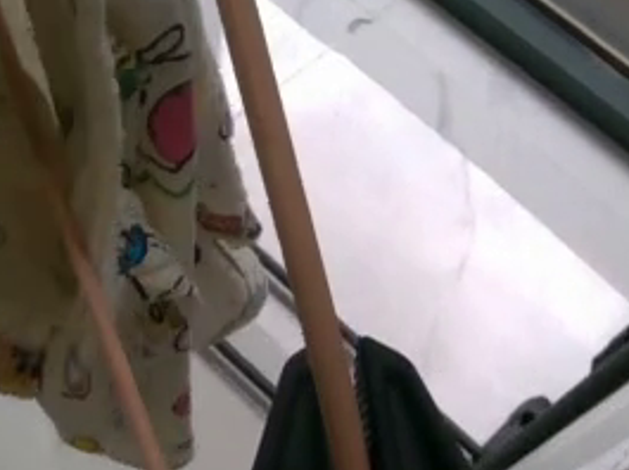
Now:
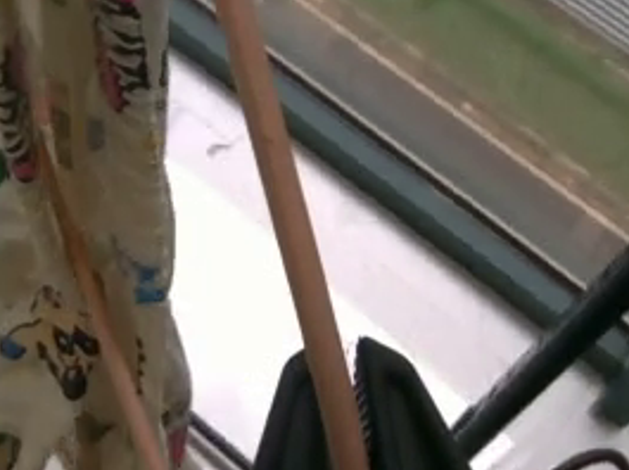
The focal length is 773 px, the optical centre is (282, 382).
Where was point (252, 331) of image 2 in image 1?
[393, 224]
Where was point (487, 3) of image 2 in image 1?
out of view
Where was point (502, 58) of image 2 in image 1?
out of view
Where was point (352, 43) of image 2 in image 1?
out of view
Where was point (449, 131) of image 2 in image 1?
out of view
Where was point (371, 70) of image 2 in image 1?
out of view
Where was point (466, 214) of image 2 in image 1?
out of view
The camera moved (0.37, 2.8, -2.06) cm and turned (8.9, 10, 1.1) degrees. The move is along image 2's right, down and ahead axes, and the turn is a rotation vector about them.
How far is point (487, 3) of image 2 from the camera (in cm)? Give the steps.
Same point in image 1: out of view, so can't triangulate
Estimated depth ~ 123.2 cm
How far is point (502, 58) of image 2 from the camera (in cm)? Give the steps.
Same point in image 1: out of view, so can't triangulate
Estimated depth ~ 126.8 cm
